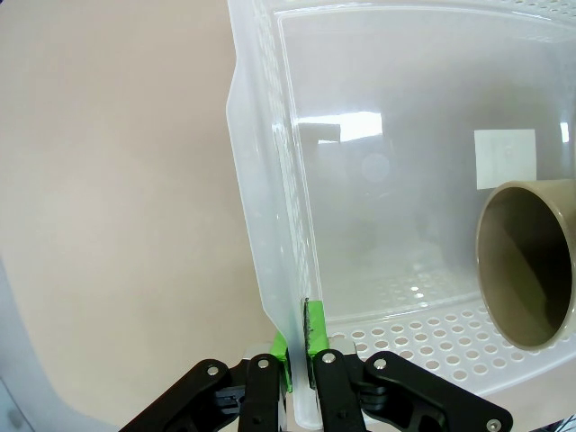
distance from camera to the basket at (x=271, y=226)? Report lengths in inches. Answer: 4.1 in
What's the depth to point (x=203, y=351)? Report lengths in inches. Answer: 10.2 in
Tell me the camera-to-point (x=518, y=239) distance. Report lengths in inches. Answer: 6.9 in
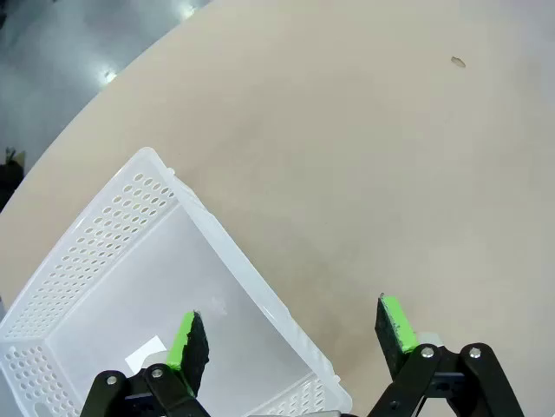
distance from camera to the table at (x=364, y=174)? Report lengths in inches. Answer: 9.6 in
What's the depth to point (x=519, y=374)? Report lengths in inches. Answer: 7.6 in
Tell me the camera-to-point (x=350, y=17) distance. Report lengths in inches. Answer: 10.5 in
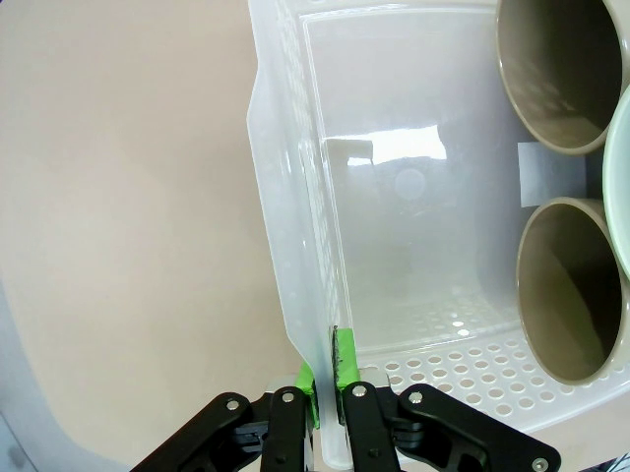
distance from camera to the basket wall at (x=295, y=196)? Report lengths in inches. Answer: 4.2 in
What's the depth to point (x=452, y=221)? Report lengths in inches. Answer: 7.6 in
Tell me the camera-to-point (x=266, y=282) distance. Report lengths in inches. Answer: 9.2 in
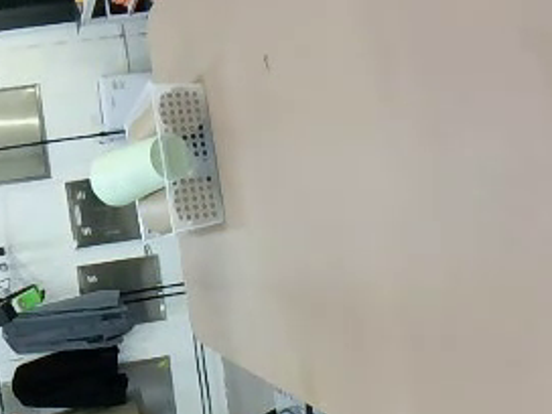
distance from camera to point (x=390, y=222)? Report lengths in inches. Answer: 21.4 in
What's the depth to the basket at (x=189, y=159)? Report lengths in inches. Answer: 38.3 in
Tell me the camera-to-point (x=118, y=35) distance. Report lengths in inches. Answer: 170.3 in
